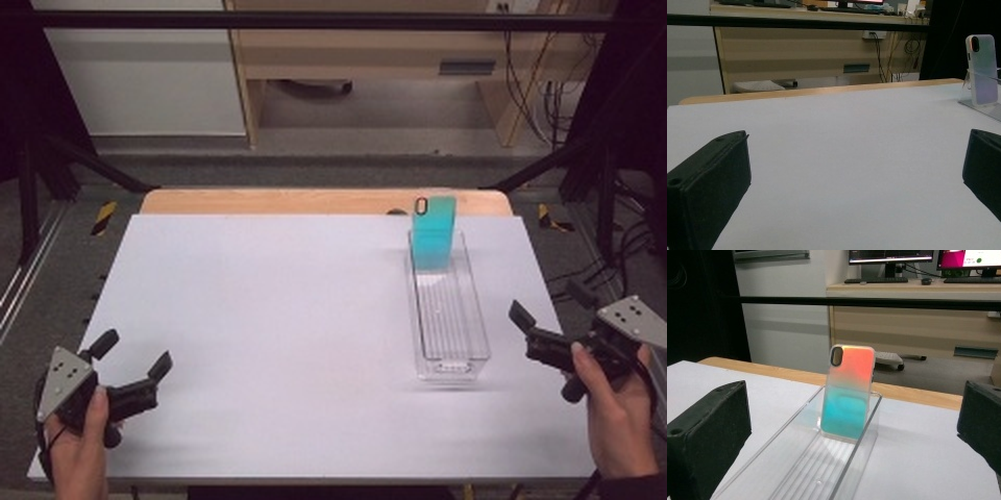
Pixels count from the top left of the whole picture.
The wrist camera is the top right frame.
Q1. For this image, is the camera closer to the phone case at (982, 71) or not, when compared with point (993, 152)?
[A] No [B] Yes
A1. A

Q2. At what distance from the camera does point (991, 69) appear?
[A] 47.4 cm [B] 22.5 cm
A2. A

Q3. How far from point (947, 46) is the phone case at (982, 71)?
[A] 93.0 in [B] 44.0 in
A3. B

